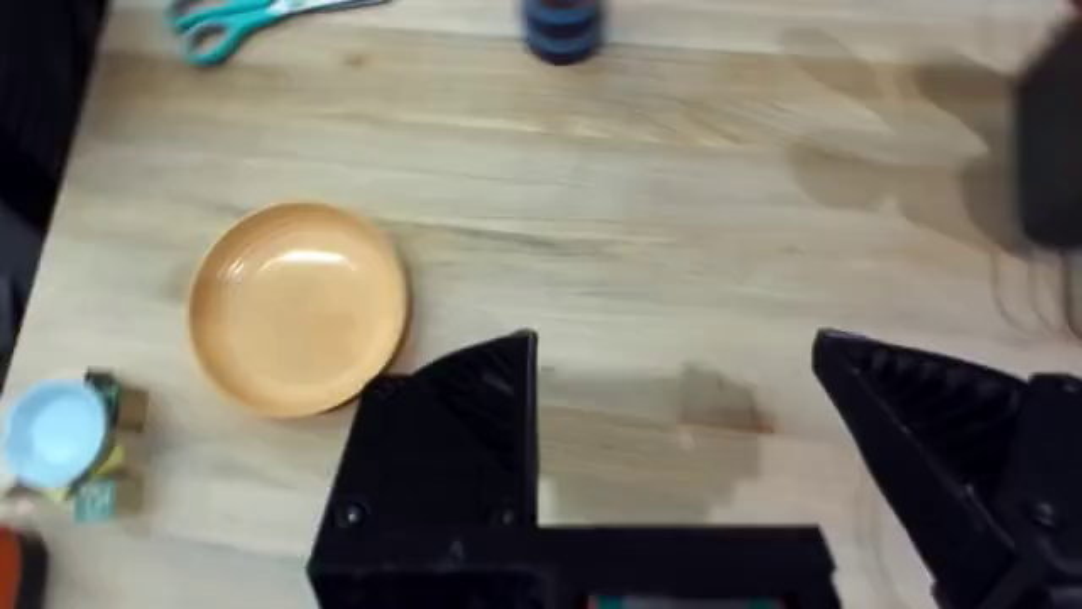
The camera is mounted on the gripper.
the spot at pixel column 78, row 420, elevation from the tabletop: 4.9 centimeters
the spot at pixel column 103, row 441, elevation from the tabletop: 5.0 centimeters
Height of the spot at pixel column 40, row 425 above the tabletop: 5.0 centimeters
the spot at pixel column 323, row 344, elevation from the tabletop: 0.0 centimeters
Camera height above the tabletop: 48.8 centimeters
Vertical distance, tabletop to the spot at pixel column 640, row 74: 0.0 centimeters
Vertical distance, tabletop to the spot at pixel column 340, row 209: 2.5 centimeters
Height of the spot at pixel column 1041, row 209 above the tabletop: 6.6 centimeters
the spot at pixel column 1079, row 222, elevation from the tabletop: 8.2 centimeters
